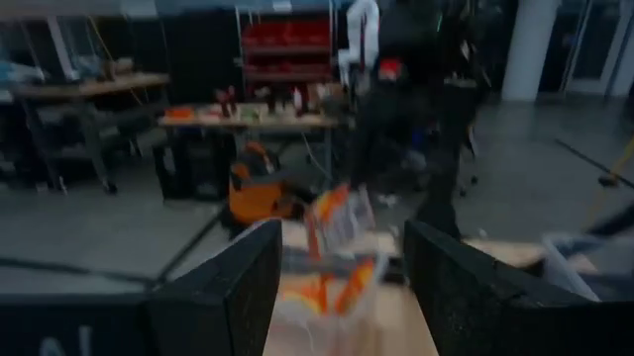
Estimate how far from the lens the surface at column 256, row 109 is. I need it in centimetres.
317.5 centimetres
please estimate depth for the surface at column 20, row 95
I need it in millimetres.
2927 millimetres
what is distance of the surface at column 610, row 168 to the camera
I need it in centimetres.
334.1 centimetres
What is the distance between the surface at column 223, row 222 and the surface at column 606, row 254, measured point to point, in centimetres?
237.5 centimetres
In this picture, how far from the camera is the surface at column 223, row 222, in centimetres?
255.9 centimetres
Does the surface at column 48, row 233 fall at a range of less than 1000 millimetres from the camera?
no
